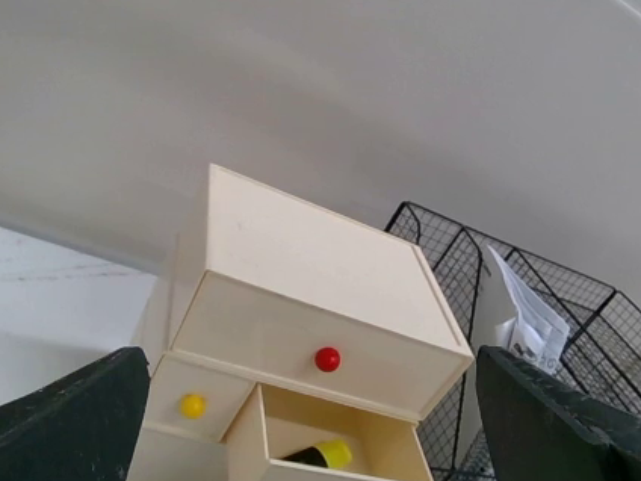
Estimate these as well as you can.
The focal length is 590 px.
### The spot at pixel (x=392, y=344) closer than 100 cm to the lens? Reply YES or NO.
YES

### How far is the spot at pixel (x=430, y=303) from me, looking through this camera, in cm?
~51 cm

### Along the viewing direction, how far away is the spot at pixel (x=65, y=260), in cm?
~71 cm

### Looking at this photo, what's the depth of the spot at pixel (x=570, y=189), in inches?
~33 in

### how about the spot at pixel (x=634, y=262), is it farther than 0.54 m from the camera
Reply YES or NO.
YES

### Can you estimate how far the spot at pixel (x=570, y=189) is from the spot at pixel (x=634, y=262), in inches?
~8 in

